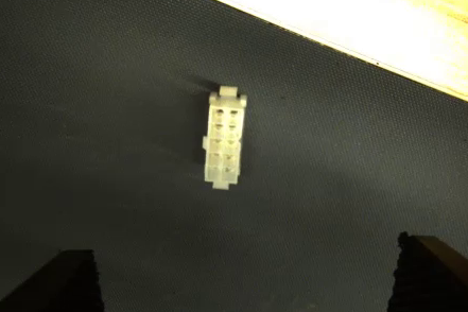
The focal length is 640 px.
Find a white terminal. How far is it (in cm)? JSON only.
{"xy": [225, 137], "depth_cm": 18.0}
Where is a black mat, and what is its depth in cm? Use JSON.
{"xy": [31, 94], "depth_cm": 18.2}
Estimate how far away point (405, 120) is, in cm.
18.6
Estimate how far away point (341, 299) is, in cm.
19.8
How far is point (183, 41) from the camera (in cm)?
18.1
